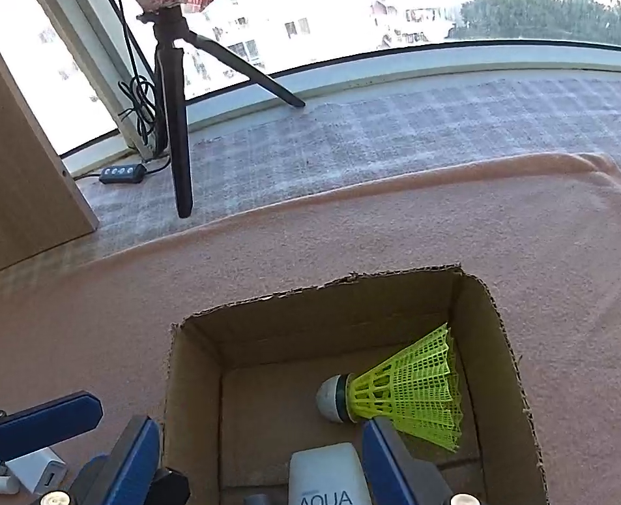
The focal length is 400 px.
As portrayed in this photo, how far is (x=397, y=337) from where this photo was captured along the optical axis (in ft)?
0.781

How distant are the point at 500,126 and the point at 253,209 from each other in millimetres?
268

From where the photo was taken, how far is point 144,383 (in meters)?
0.263

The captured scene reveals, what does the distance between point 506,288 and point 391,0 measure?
0.369m

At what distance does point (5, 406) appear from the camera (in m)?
0.272

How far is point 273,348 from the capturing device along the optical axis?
23.9cm

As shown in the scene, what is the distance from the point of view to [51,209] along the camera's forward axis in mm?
365

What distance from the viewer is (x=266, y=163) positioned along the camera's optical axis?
39.6cm

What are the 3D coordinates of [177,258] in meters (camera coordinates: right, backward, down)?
(-0.114, -0.334, 0.004)

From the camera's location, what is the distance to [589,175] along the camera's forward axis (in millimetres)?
307

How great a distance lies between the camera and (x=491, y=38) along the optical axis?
0.451m

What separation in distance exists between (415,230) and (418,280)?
104 mm

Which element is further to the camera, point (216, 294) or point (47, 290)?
point (47, 290)

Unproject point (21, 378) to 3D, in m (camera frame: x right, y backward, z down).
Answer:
(-0.264, -0.287, 0.108)

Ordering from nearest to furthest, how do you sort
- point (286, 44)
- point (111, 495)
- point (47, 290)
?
1. point (111, 495)
2. point (47, 290)
3. point (286, 44)

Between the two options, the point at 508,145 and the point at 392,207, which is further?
the point at 508,145

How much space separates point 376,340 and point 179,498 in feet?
0.520
